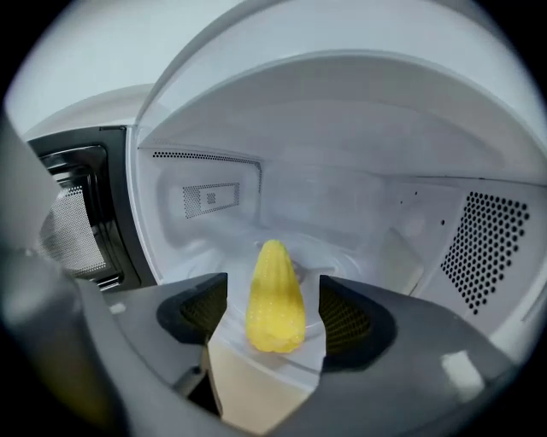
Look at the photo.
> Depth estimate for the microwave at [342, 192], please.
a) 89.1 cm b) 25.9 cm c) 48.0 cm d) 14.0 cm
b) 25.9 cm
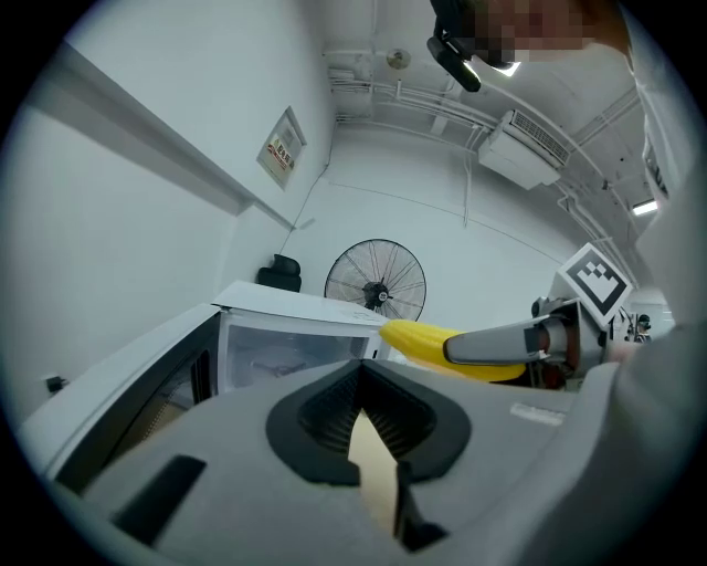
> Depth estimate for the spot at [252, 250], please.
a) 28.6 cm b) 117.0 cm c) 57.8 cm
b) 117.0 cm
